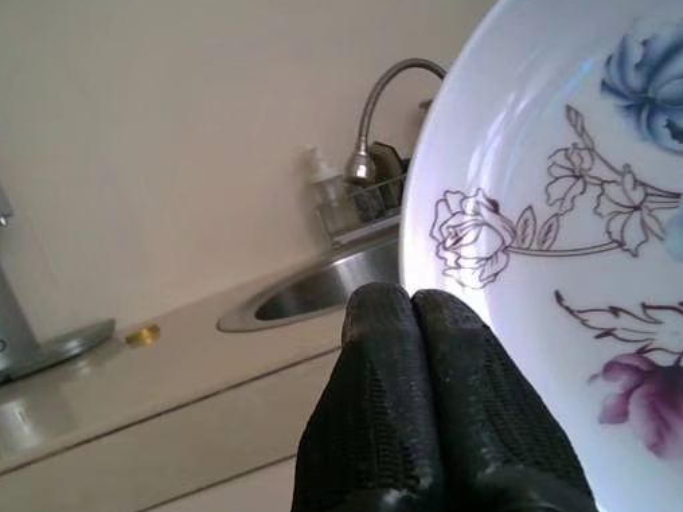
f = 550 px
how much behind the plate at x=644, y=265 is point x=308, y=8
Give it in centimeters. Roughly is fine. Leave out the unit. 80
Please tell me the depth of point x=331, y=239 as seen from the camera. Give it in centimeters. Roughly is fine. Leave out the unit. 94
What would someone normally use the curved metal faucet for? It is normally used to run water for washing things or filling containers.
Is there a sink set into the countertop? Yes, a metal sink is set into the counter.
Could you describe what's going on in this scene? Black gripper fingers are at the edge of a white plate decorated with blue and purple flowers and dark outlined blossoms. Behind them is a tilted view of a pale kitchen counter with a metal sink, a curved faucet and a rack holding a few items. A small gold-coloured object sits on the counter to the left, near a grey object with a flat base.
Checking: how far is point x=355, y=376 from my camera right now (centimeters)? Roughly is fine. Leave out the unit. 7
